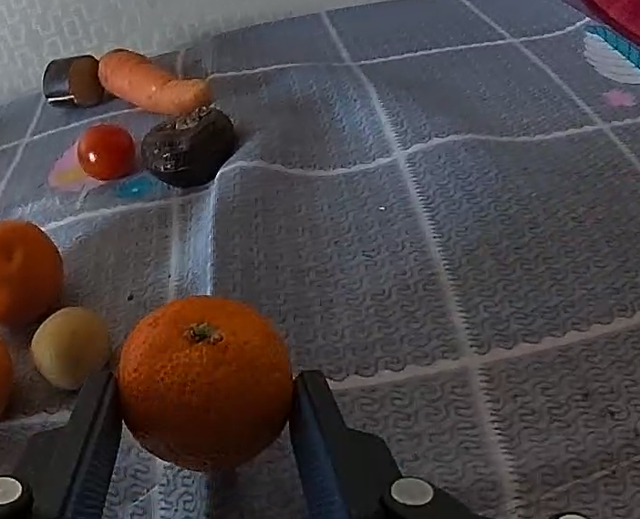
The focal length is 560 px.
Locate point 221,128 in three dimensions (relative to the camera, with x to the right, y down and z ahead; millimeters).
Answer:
(-43, -58, 240)

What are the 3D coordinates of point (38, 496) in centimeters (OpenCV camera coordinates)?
(-3.9, 3.6, 6.9)

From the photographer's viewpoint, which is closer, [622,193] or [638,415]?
[638,415]

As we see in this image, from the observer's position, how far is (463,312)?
0.175 metres

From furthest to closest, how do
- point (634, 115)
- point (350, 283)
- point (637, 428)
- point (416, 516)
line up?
point (634, 115), point (350, 283), point (637, 428), point (416, 516)

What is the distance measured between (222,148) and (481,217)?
114 millimetres

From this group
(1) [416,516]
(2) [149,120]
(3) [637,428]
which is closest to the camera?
(1) [416,516]

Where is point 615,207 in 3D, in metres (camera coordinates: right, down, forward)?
(0.119, -0.019, 0.199)

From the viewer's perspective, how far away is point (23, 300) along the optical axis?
177 millimetres

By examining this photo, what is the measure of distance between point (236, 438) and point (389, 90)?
220 millimetres

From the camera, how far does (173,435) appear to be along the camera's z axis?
0.103m

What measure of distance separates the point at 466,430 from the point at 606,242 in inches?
3.68

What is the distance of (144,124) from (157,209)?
8.5 cm

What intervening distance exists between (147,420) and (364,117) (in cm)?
19.7

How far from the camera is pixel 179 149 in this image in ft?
0.759

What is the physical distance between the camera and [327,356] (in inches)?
6.64

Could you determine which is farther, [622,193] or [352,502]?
[622,193]

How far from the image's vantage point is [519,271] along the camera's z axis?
0.184 metres

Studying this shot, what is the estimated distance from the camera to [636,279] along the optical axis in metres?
0.173

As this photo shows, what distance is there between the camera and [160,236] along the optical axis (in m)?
0.222

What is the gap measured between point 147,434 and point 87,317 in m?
0.076

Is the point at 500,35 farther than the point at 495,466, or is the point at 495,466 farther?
the point at 500,35

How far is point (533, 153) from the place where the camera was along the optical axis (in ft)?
0.751
